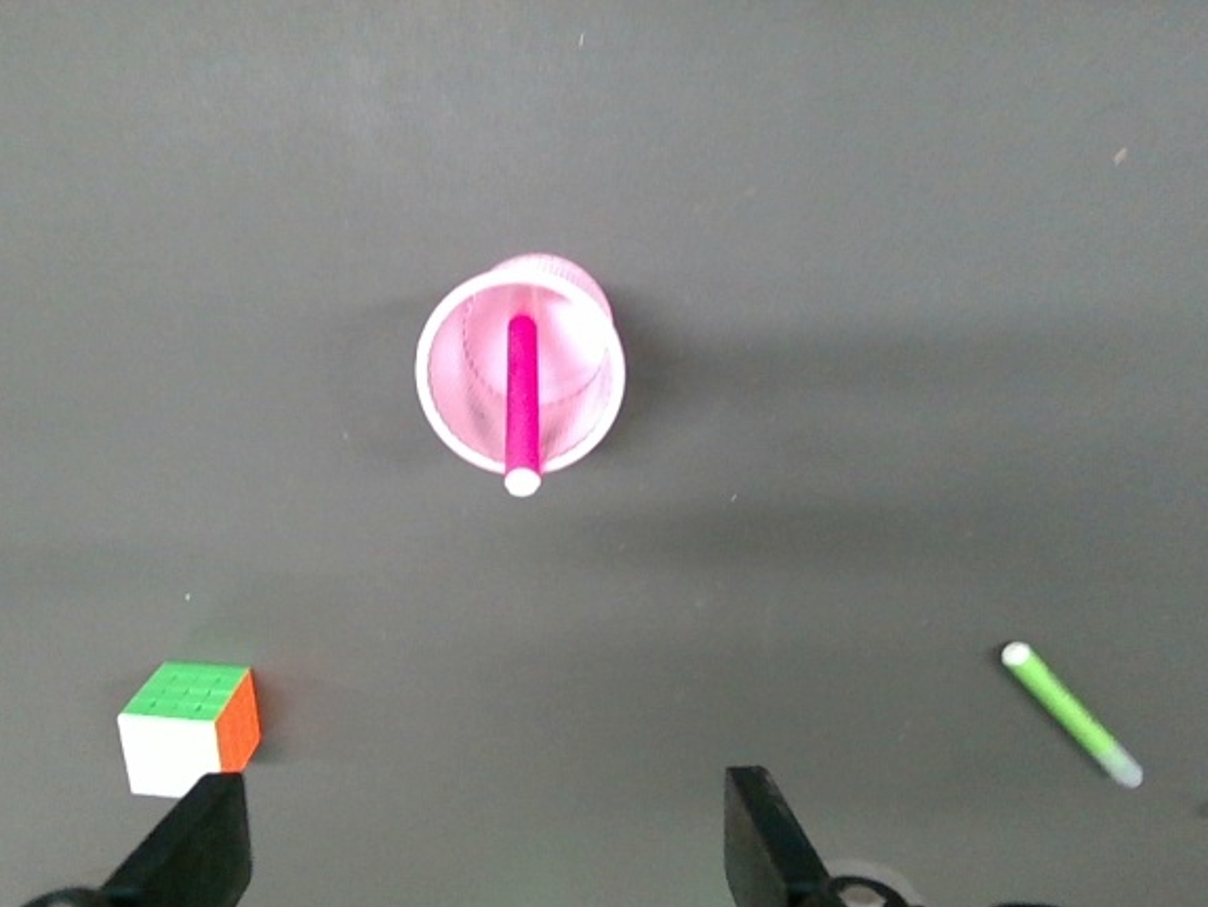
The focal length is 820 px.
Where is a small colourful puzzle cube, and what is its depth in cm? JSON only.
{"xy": [190, 724], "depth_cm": 48.6}
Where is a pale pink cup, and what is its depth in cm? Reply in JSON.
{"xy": [466, 356], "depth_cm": 43.5}
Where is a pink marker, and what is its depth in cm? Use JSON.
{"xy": [522, 335], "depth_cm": 38.7}
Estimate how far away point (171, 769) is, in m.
0.499
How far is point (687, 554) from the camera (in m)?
0.484
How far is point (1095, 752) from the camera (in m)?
0.507
